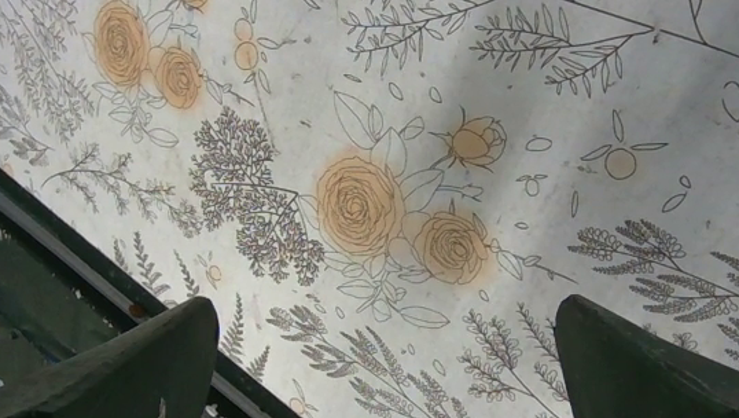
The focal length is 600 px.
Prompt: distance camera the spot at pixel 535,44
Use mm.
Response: 183 millimeters

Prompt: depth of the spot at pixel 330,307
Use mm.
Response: 249 millimeters

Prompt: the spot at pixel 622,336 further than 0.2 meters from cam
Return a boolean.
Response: false

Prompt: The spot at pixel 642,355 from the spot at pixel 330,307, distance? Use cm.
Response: 16.4 centimeters

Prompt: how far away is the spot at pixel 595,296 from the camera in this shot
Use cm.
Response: 18.8 centimeters

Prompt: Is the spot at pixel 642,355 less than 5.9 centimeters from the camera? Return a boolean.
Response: false

